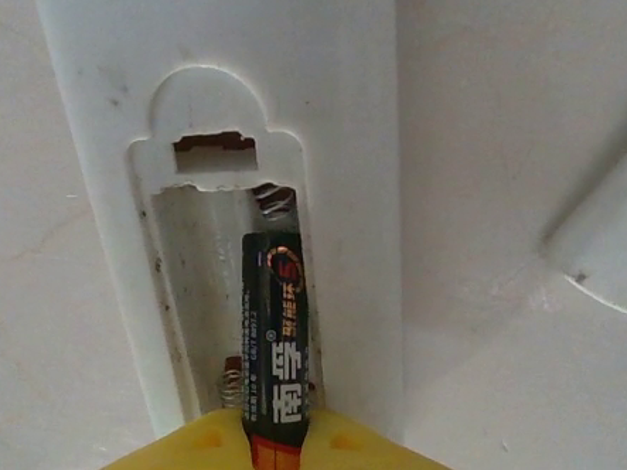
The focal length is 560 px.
the battery at (279, 329) observed depth: 0.084 metres
the surface at (583, 377) or the surface at (344, 261) farther away: The surface at (583, 377)
the surface at (481, 227) distance from viewpoint: 0.095 metres
distance the surface at (344, 261) to the battery at (279, 329): 0.015 metres
